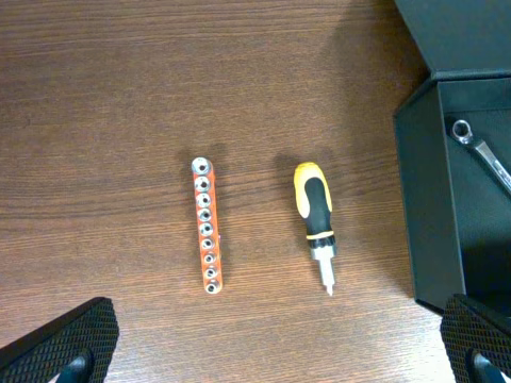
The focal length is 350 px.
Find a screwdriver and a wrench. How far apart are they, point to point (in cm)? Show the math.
Screwdriver: at (313, 196), depth ~ 29.5 cm
Wrench: at (476, 145), depth ~ 32.3 cm
Offset across the image ~ 16.3 cm
Depth offset = 32.3 - 29.5 = 2.8 cm
Straight-line distance = sqrt(offset across the image**2 + depth offset**2) = sqrt(16.3**2 + 2.8**2) = 16.5 cm
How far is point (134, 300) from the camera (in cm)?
31.1
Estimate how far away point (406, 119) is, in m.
0.314
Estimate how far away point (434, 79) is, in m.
0.258
